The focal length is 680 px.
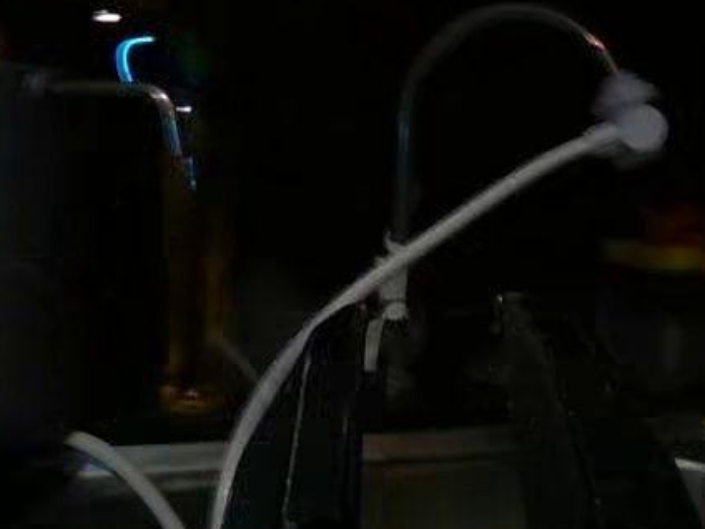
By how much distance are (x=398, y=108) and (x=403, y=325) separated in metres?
0.165

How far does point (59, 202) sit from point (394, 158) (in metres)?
0.239

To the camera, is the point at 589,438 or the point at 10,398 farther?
the point at 10,398

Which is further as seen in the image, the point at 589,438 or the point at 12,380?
the point at 12,380

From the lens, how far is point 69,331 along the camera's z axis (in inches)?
18.35

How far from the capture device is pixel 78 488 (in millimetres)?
466

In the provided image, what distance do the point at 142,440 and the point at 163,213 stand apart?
0.161m

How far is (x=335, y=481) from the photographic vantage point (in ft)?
0.229

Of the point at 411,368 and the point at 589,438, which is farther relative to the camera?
the point at 411,368

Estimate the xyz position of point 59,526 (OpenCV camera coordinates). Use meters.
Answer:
(-0.182, 0.162, 0.440)

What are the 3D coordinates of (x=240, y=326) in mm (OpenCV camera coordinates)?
(-89, 49, 551)

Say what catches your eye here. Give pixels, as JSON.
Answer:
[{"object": "faucet", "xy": [489, 14]}]

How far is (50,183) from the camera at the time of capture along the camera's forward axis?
1.433 feet

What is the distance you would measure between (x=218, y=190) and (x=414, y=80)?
16.8cm

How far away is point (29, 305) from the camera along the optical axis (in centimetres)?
44.3

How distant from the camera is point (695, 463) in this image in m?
0.499

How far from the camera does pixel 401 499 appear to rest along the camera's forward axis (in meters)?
0.487

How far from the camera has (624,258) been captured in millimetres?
572
